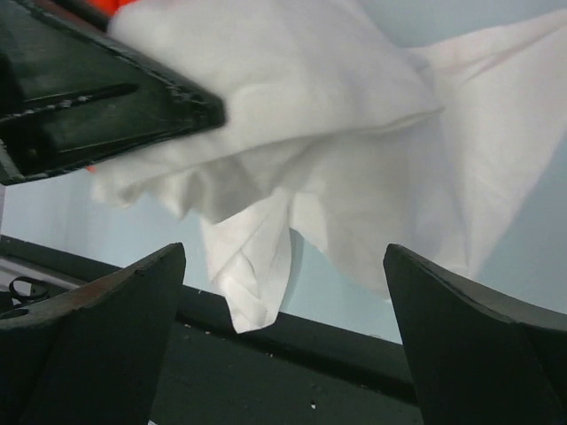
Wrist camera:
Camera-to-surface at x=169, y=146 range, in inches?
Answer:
6 in
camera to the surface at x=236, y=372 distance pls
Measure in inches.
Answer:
13 in
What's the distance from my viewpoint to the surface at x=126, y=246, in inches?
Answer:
17 in
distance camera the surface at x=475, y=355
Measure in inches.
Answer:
3 in
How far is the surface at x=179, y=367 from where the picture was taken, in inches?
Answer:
15 in
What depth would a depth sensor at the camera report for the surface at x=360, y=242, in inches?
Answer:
11 in
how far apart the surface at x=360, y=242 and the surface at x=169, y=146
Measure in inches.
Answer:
7 in
